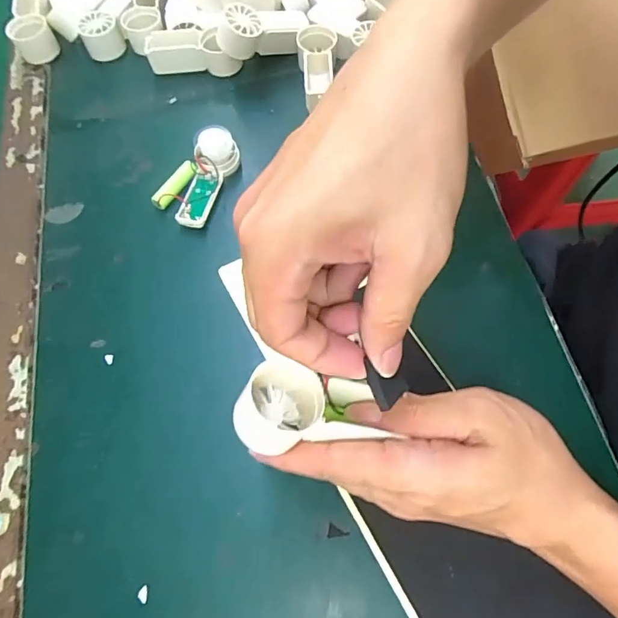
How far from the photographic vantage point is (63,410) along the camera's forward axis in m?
0.353

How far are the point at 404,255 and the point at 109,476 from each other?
0.273 meters

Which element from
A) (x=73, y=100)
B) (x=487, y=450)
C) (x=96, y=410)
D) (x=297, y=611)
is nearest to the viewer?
(x=487, y=450)

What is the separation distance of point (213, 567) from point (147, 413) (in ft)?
0.368

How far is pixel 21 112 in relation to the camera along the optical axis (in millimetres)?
468

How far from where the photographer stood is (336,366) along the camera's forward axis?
20.5 centimetres

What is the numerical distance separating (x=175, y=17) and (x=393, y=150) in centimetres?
50.3

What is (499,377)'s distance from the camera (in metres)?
0.368

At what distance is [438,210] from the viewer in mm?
166

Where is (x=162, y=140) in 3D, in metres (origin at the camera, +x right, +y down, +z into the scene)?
(-0.141, -0.164, 0.449)

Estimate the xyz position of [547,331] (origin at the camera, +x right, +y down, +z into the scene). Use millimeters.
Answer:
(187, 17, 367)

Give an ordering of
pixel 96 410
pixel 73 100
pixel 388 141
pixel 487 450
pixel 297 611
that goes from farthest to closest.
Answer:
pixel 73 100 → pixel 96 410 → pixel 297 611 → pixel 487 450 → pixel 388 141

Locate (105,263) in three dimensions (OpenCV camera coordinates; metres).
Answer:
(-0.174, -0.040, 0.405)

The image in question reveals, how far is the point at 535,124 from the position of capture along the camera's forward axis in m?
0.386

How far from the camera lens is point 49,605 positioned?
0.309m

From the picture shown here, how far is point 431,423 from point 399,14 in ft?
0.595

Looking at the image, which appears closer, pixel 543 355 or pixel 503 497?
pixel 503 497

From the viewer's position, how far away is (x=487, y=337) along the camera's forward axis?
38.1 cm

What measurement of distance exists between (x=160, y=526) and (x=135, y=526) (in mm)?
16

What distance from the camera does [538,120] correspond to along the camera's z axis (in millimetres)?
383

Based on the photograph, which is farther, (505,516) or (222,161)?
(222,161)

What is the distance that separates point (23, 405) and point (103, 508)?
10.0cm

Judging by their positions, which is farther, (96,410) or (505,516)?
(96,410)
